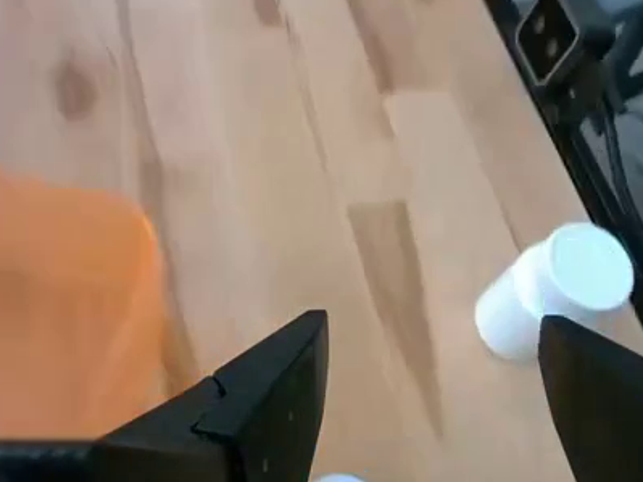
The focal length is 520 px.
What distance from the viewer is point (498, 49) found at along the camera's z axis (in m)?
0.346

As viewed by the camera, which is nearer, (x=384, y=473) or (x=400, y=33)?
(x=384, y=473)

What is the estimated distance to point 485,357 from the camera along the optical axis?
0.244m

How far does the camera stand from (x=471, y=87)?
32.6 cm

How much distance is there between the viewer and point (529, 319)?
0.199 m

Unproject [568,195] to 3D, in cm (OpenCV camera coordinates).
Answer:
(14.6, -2.7, 29.4)

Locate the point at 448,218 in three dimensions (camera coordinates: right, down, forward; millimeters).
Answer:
(70, -12, 279)

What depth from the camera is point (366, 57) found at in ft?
1.078

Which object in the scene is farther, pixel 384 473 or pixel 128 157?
pixel 128 157

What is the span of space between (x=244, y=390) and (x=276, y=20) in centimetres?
30.5

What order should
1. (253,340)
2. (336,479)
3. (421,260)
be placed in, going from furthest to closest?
(421,260) > (253,340) > (336,479)

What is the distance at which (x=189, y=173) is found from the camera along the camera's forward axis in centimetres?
27.7

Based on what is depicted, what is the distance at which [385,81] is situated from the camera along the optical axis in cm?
32.1

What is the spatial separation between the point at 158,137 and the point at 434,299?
0.165 meters

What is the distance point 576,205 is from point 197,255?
0.696 feet

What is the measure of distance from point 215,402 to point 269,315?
0.174 meters

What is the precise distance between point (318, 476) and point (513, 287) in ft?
0.367

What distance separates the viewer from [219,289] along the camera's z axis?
250 millimetres

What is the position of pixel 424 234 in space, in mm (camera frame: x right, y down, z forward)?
(55, -3, 273)

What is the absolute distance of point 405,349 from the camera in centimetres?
24.3

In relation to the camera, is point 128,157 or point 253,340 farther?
point 128,157

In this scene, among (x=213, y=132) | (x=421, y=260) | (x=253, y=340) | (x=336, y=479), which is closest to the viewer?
(x=336, y=479)

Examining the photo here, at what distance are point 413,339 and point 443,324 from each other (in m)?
0.018
